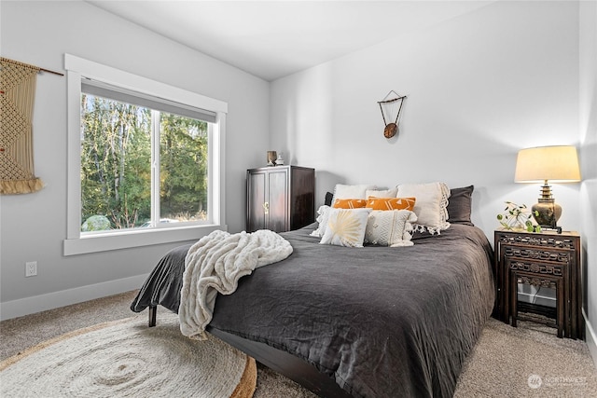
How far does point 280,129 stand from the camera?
4281 mm

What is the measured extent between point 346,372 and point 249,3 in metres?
2.92

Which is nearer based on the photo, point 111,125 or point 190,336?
point 190,336

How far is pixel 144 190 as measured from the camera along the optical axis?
3213 mm

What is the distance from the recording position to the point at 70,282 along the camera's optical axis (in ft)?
8.54

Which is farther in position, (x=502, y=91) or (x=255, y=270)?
(x=502, y=91)

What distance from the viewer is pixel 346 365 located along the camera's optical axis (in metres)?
1.01

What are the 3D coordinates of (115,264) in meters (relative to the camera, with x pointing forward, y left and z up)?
(2.88, 1.77, -0.63)

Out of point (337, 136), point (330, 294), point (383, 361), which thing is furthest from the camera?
point (337, 136)

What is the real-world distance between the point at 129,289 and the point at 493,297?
3.22 metres

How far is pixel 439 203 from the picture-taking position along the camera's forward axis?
8.24 feet

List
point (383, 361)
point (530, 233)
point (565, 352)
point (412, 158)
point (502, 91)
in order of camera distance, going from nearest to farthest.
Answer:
point (383, 361)
point (565, 352)
point (530, 233)
point (502, 91)
point (412, 158)

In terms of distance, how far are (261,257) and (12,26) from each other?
2.69m

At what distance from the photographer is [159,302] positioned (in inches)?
72.4

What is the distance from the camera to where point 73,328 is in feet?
6.93

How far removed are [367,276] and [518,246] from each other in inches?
60.2

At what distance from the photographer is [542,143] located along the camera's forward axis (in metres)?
2.42

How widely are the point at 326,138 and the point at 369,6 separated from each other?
149 cm

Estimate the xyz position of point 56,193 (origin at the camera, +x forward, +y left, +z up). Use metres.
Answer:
(2.51, 2.04, 0.05)

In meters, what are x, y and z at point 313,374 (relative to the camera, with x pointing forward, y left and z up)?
(1.17, -0.06, -0.69)

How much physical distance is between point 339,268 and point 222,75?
323 cm

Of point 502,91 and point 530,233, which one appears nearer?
point 530,233

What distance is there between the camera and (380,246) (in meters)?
2.16
